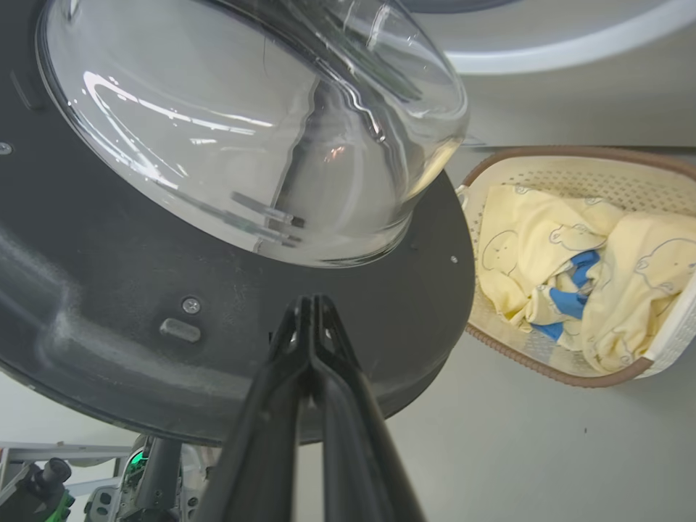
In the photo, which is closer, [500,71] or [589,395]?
[500,71]

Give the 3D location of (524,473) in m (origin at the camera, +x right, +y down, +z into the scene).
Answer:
(0.240, 0.291, 0.513)

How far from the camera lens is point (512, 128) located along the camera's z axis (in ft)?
1.747

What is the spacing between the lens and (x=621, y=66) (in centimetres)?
31.7

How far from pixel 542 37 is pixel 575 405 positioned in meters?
0.431

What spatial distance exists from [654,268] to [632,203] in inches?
3.45

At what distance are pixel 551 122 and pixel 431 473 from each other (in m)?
0.567

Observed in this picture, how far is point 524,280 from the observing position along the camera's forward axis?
529 mm

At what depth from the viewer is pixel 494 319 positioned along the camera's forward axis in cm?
50.6

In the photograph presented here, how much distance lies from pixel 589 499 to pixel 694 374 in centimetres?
18.7

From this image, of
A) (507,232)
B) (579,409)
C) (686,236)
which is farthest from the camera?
(507,232)

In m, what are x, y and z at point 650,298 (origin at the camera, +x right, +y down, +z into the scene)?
(0.291, 0.036, 0.370)

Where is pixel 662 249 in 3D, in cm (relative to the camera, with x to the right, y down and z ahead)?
(31.6, -1.2, 38.7)

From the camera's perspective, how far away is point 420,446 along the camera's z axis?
660 mm

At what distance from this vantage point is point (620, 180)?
0.417m

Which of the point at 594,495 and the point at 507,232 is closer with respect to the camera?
the point at 594,495

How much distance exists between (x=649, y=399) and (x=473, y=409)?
0.766 feet

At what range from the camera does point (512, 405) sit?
54.9cm

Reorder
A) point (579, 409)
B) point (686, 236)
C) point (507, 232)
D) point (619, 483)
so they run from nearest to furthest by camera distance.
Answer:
point (686, 236) < point (619, 483) < point (579, 409) < point (507, 232)

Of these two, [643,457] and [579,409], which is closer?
[643,457]

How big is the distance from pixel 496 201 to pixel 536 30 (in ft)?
0.800

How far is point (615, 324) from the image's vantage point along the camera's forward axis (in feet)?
1.284

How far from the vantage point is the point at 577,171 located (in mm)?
450
